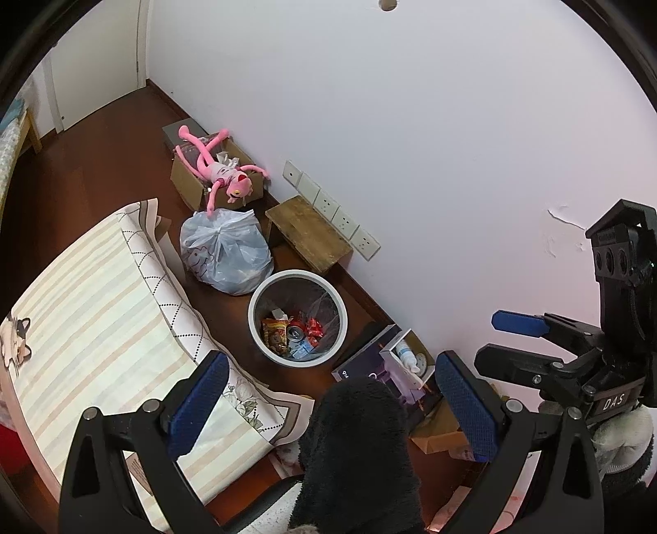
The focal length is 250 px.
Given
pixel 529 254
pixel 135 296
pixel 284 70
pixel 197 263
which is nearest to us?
pixel 135 296

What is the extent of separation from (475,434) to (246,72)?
105.9 centimetres

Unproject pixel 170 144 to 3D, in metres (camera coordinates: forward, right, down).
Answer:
(0.964, -0.829, -0.690)

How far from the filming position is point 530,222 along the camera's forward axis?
405mm

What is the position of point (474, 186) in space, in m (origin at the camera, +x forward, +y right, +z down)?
(0.458, 0.309, -0.200)

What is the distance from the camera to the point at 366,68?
43.6 cm

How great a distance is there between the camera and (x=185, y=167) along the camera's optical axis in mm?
798

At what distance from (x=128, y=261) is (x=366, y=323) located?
2.704ft

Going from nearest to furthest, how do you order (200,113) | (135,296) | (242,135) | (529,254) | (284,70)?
(135,296) < (529,254) < (284,70) < (242,135) < (200,113)

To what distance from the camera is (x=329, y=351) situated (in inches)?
23.78

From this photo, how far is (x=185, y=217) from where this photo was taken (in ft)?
3.089

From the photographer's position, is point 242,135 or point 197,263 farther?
point 242,135

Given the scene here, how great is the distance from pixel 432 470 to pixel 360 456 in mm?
832

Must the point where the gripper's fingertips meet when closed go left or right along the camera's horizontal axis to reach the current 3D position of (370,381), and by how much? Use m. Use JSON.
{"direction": "right", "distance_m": 0.066}

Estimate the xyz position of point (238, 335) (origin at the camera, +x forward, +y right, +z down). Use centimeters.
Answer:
(79.9, -31.4, 19.1)

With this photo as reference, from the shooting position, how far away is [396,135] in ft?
1.672

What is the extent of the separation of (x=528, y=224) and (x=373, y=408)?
48.1cm

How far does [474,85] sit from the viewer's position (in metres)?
0.324

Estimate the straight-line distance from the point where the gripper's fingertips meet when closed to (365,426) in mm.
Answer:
276

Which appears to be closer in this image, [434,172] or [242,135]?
[434,172]

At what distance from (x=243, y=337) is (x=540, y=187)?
0.927 m

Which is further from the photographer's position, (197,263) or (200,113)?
(200,113)

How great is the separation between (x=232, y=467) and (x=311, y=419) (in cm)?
16.5

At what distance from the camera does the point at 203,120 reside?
1026 mm

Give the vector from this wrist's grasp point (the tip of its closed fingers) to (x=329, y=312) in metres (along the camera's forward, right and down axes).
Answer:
(0.572, -0.006, 0.059)

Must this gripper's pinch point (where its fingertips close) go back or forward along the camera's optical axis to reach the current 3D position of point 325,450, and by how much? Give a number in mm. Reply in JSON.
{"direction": "forward", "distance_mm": 186}

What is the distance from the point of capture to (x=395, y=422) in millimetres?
344
